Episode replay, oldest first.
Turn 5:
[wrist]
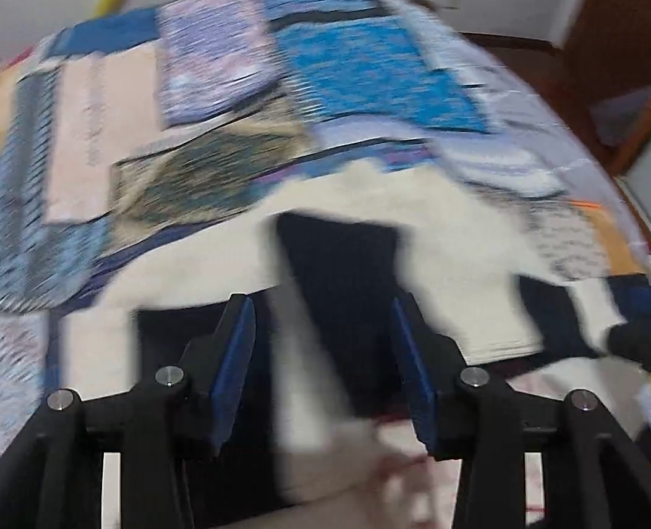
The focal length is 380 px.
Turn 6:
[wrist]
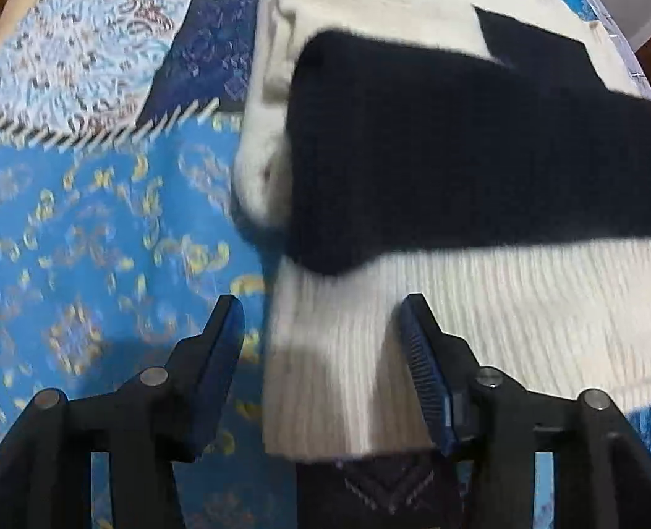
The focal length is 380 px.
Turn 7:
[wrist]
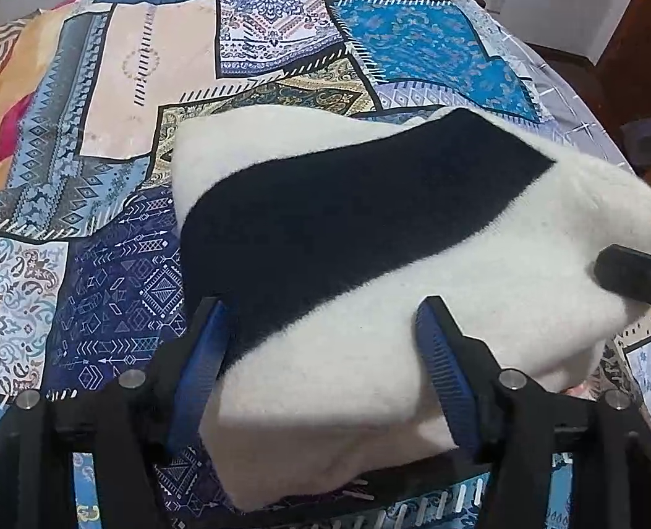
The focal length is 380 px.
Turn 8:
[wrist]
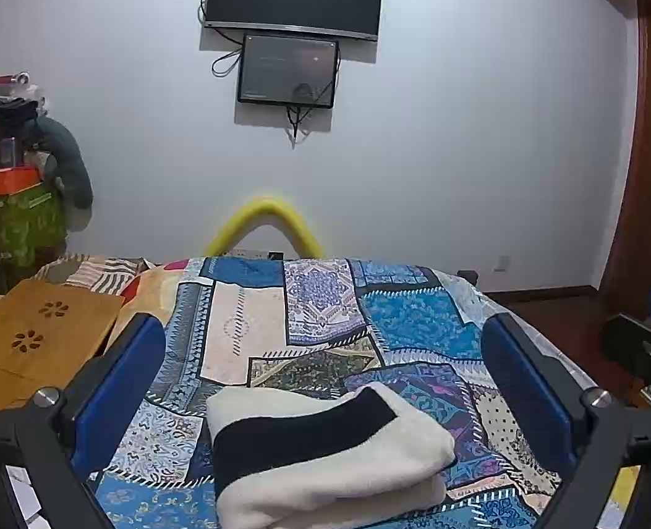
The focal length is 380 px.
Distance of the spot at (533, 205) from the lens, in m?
1.887
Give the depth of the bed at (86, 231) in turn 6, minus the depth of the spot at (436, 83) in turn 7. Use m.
-0.219
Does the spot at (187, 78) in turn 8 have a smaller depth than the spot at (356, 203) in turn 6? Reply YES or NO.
NO
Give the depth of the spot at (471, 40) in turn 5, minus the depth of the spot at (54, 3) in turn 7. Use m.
0.722
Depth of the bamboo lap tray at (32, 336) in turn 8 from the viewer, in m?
0.631
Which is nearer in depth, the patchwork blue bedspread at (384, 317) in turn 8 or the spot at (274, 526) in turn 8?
spot at (274, 526) in turn 8
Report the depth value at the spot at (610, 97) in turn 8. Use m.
1.690
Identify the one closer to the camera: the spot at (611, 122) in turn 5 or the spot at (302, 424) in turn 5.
spot at (302, 424) in turn 5
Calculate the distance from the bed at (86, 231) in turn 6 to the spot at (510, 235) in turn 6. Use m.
0.181
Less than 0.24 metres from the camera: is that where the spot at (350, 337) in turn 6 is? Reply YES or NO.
YES
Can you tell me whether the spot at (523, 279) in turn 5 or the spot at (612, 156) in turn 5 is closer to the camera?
spot at (523, 279) in turn 5
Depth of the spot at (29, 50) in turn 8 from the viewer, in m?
1.213
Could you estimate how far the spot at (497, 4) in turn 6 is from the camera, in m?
0.204
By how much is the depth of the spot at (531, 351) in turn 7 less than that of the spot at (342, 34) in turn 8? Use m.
1.237
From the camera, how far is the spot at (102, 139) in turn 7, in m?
0.360
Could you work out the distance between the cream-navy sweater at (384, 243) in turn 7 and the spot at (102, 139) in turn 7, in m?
0.368
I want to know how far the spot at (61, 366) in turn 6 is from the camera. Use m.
0.130
